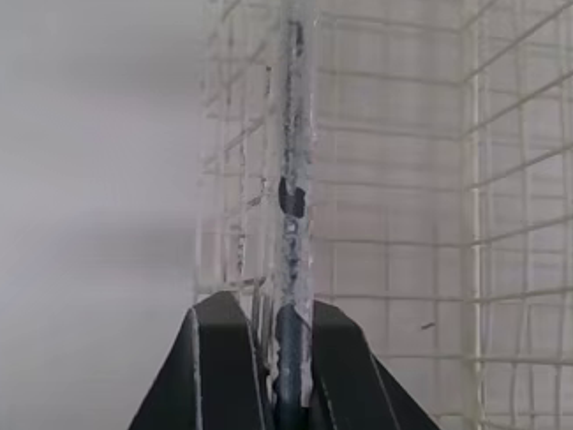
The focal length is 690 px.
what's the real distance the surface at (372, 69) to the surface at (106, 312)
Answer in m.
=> 0.089
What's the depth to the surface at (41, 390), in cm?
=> 14.5
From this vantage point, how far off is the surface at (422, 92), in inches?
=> 7.2
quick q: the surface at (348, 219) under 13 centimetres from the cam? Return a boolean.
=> false
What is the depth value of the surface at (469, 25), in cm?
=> 19.1
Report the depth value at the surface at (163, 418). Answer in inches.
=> 2.6
